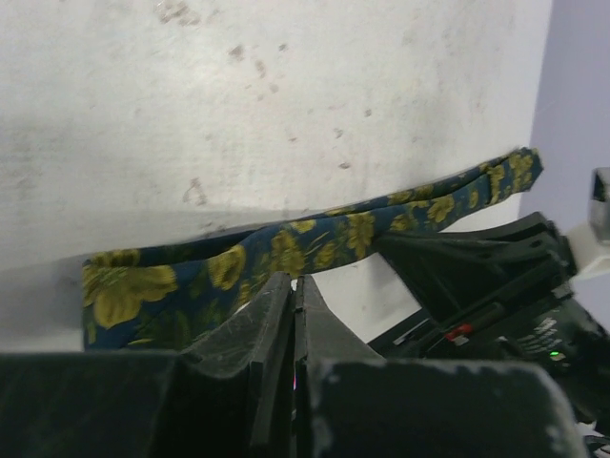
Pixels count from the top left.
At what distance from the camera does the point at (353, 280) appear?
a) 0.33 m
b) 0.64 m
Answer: a
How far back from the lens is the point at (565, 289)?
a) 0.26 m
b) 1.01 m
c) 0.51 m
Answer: a
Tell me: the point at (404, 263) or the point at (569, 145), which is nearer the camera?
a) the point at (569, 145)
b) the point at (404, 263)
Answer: b
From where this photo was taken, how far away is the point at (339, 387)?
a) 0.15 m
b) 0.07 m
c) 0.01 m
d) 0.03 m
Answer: d
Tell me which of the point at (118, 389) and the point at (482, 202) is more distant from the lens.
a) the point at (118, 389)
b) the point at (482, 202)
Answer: b
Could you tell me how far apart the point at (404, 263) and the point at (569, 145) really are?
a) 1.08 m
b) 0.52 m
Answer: b
